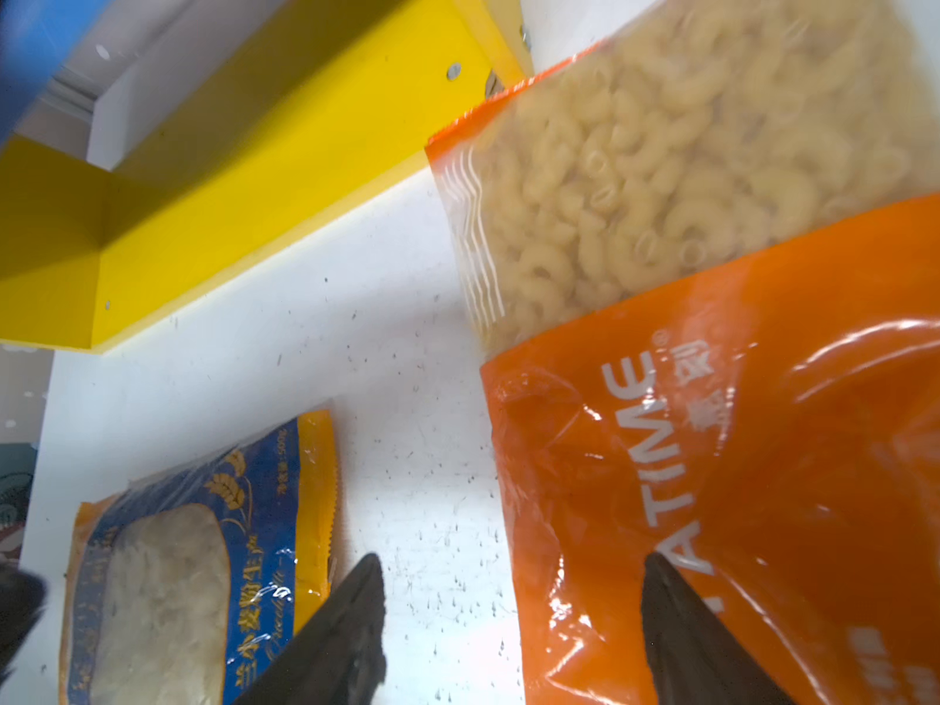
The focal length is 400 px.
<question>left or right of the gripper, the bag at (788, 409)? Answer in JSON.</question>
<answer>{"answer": "right"}</answer>
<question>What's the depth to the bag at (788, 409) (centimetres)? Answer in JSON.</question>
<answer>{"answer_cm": 11.1}</answer>
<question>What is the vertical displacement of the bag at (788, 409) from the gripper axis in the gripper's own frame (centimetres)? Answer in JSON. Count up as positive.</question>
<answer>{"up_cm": 2.4}</answer>
